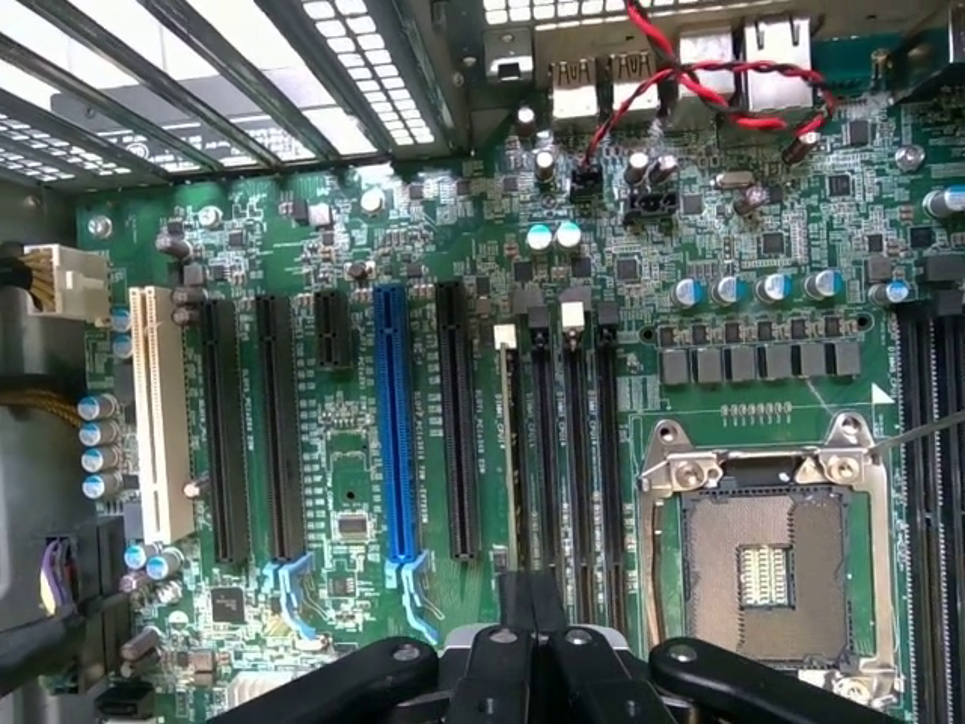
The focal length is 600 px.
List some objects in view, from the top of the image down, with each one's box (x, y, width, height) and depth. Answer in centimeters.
- cylindrical capacitor: [781, 131, 39, 35], 17.7 cm
- cylindrical capacitor: [624, 152, 26, 34], 18.1 cm
- cylindrical capacitor: [923, 186, 42, 34], 17.5 cm
- cylindrical capacitor: [733, 186, 36, 30], 17.7 cm
- cylindrical capacitor: [526, 225, 27, 28], 18.8 cm
- cylindrical capacitor: [155, 234, 38, 27], 20.2 cm
- cylindrical capacitor: [804, 268, 39, 32], 17.8 cm
- cylindrical capacitor: [755, 273, 37, 30], 17.9 cm
- cylindrical capacitor: [710, 276, 35, 30], 18.1 cm
- cylindrical capacitor: [671, 278, 33, 31], 18.3 cm
- cylindrical capacitor: [868, 279, 43, 27], 17.6 cm
- black expansion slot: [434, 282, 45, 279], 19.2 cm
- blue expansion slot: [374, 284, 44, 280], 19.1 cm
- white expansion slot: [130, 287, 66, 256], 19.5 cm
- black memory slot: [255, 296, 51, 264], 19.8 cm
- black memory slot: [199, 300, 51, 264], 19.7 cm
- black expansion slot: [596, 303, 31, 331], 17.8 cm
- cylindrical capacitor: [77, 394, 44, 27], 20.4 cm
- cylindrical capacitor: [81, 471, 43, 30], 20.4 cm
- cylindrical capacitor: [119, 626, 42, 36], 20.9 cm

